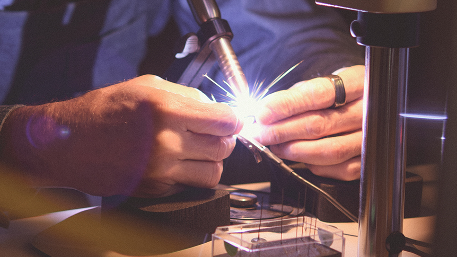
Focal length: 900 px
the point at [301, 151] to the point at [388, 57] depth separation (meters) = 0.14
the microscope column at [382, 131]–the thin wire at [295, 174] distance (meters) = 0.10
the microscope column or the thin wire at [295, 174] nearer camera = microscope column
